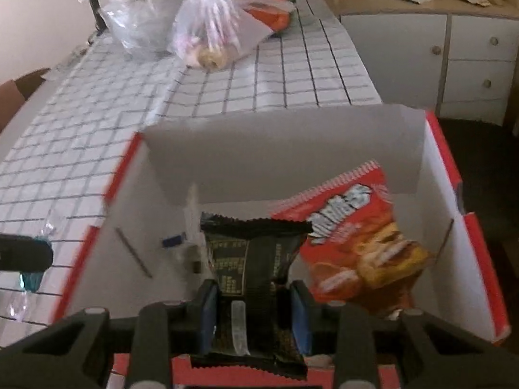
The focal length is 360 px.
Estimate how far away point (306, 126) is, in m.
0.31
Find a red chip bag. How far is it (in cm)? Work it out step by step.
Pixel: (358, 258)
Edge pixels: (310, 272), (397, 227)
Apparent span = sqrt((397 - 310)^2 + (272 - 227)^2) = 98 px
True span: about 6.7 cm
Depth = focal length * true span / apparent span = 360 * 6.7 / 98 = 24.6 cm
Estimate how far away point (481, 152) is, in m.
0.80
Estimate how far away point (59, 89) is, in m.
0.73
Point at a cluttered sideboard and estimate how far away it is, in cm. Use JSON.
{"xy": [443, 55], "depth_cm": 76.3}
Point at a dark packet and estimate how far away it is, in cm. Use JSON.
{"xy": [252, 255], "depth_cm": 13.3}
